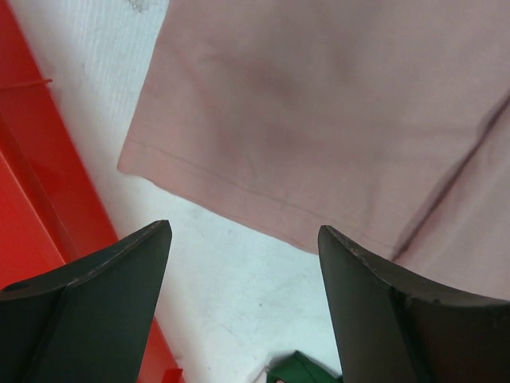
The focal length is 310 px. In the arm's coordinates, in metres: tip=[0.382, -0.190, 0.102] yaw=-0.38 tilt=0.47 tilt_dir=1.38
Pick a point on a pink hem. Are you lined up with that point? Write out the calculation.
Pink hem: at (240, 187)
Going straight down, the gripper lands at: (260, 168)
Offset right in the picture ≈ -0.015 m
Offset up in the picture ≈ -0.017 m
Picture right, in the arm's axes = (cos(yaw), sin(yaw)) = (cos(-0.38), sin(-0.38)) = (0.929, -0.371)
Picture up, in the arm's axes = (-sin(yaw), cos(yaw)) = (0.371, 0.929)
Move = offset right * picture right + offset up * picture up = -0.015 * (0.929, -0.371) + (-0.017) * (0.371, 0.929) = (-0.020, -0.010) m
New position = tip + move = (0.382, -0.190) + (-0.020, -0.010) = (0.362, -0.200) m
Distance to move = sqrt((-0.020)^2 + (-0.010)^2) = 0.022 m
Lined up (within 0.02 m)? 0.022 >= 0.02, so no
